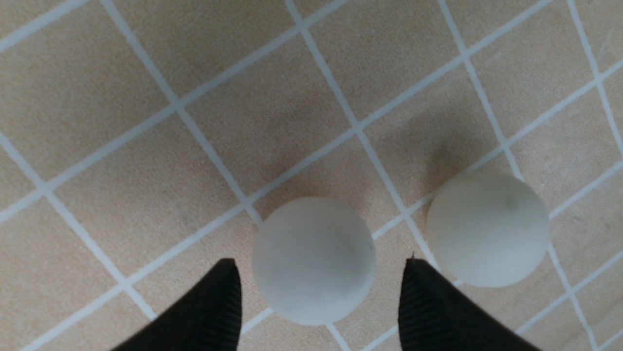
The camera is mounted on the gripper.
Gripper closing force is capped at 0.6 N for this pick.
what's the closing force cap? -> 0.6 N
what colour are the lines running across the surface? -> The lines are white or pale grey.
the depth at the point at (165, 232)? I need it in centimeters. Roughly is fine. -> about 15 cm
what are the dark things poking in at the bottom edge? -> the gripper's fingers
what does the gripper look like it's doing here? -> It seems to be lining up to grab one of the pale rounded objects.
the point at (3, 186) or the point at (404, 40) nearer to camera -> the point at (3, 186)
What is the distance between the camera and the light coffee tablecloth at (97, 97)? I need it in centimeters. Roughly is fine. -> about 13 cm
